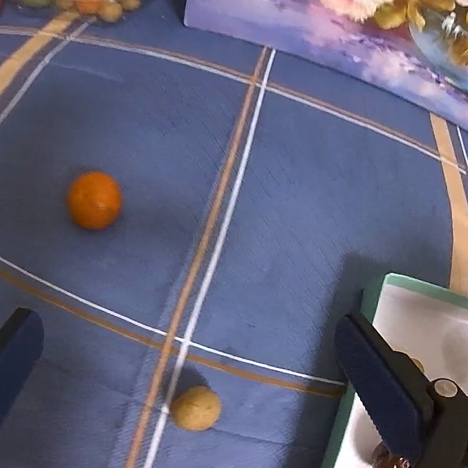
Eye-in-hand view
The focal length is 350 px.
Looking from the camera, where would a wedge on the small tan fruit at (195, 408) stop it from drifting sideways into the orange at (93, 199), left or right?
Answer: Left
If someone looks at this photo as it is, which side, right or left, should they search for the orange at (93, 199)?
Answer: Left
